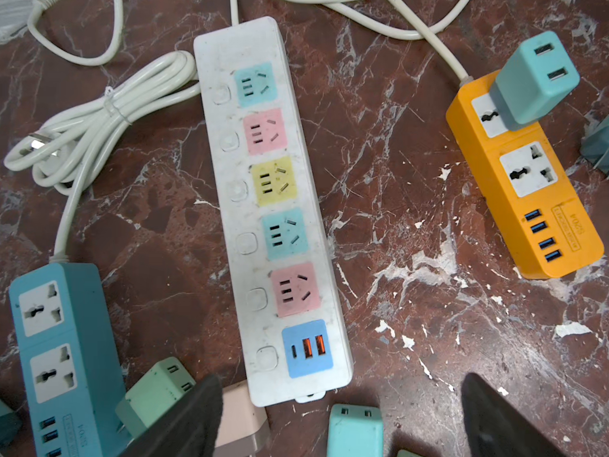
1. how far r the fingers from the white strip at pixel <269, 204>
Measured at the fingertips, my distance to the white strip at pixel <269, 204> is 15.9 centimetres.
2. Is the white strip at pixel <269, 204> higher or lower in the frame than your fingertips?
In the frame, the white strip at pixel <269, 204> appears higher than the fingertips.
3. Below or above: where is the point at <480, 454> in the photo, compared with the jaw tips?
In the photo, the point at <480, 454> is below the jaw tips.
